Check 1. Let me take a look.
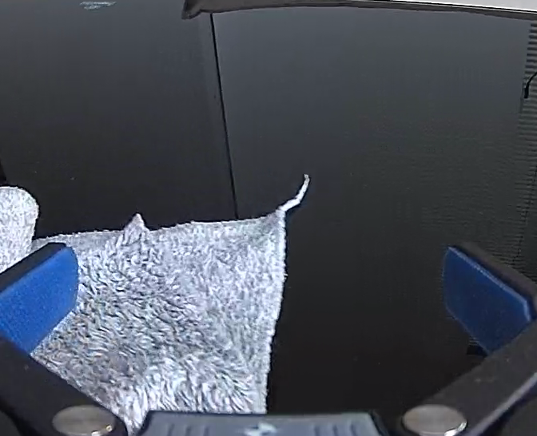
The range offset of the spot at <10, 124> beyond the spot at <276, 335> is 0.127 metres.
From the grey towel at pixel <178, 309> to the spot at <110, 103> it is 0.178 metres.
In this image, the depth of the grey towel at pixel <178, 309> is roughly 0.212 metres.
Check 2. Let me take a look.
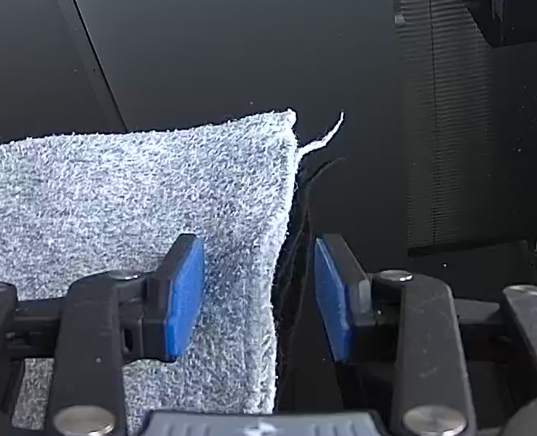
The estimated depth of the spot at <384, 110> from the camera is 0.228 metres.
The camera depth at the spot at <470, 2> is 0.271 metres.
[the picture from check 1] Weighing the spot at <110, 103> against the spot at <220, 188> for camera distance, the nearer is the spot at <220, 188>.
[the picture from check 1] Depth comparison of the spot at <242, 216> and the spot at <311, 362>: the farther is the spot at <242, 216>.
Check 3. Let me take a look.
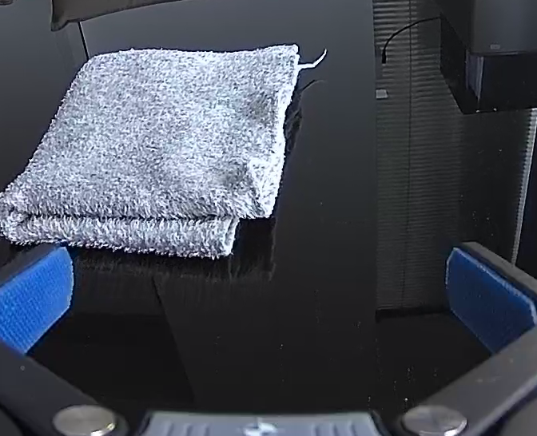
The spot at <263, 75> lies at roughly 0.319 metres from the camera.
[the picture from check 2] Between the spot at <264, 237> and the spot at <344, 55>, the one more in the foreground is the spot at <264, 237>.
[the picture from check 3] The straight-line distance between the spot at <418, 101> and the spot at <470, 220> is 0.100 metres.
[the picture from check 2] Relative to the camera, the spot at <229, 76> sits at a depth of 0.263 metres.
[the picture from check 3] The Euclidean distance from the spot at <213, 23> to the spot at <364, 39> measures 0.121 metres.
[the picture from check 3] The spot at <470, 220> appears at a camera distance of 0.242 metres.
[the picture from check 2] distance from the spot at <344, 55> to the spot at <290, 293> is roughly 0.126 metres
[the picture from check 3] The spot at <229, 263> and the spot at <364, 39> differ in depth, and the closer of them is the spot at <229, 263>.
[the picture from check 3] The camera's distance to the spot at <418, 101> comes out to 0.318 metres.
